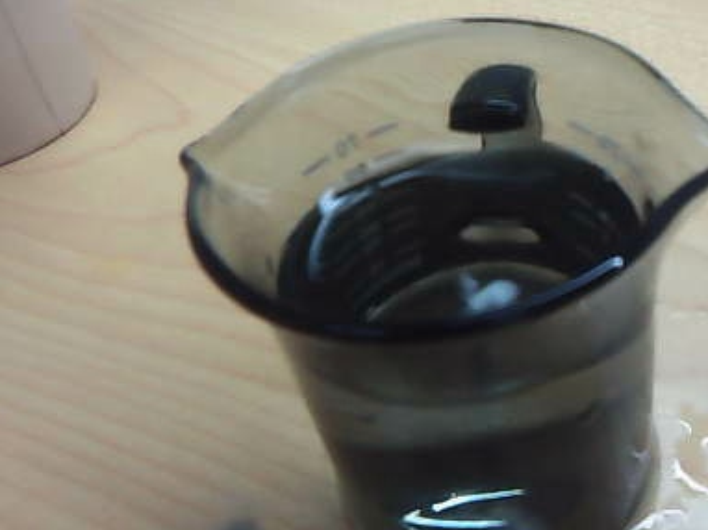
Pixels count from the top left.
Seen from the camera, pixel column 234, row 423 lies at a depth of 15.2cm.
Between pixel column 692, row 110 and the coconut rum located at column 469, row 473, the object deeper in the scene is pixel column 692, row 110.
Going straight from the coconut rum located at column 469, row 473 to pixel column 177, row 416 covers 6.8cm.
The 3D distance between pixel column 152, row 62 and pixel column 692, row 110 comes to 15.5cm.
The picture puts pixel column 39, row 391 at a depth of 16.8cm.
Of pixel column 340, row 104 and pixel column 152, row 62, the one farther from the camera is pixel column 152, row 62.
As the crow flies, pixel column 39, row 391 to pixel column 23, row 504 is 2.4cm.
As the crow flies, pixel column 234, row 423 to pixel column 340, row 104 is 6.4cm.
